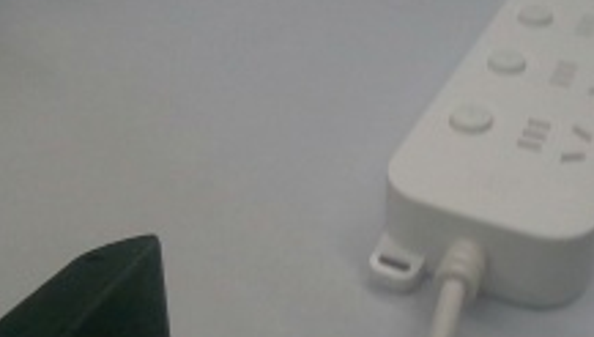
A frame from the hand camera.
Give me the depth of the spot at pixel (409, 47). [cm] 30.8 centimetres
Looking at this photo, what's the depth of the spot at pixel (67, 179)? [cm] 24.9 centimetres
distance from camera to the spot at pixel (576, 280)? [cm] 16.7 centimetres
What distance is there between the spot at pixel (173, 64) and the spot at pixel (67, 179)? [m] 0.093 metres
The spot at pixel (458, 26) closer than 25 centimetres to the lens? no
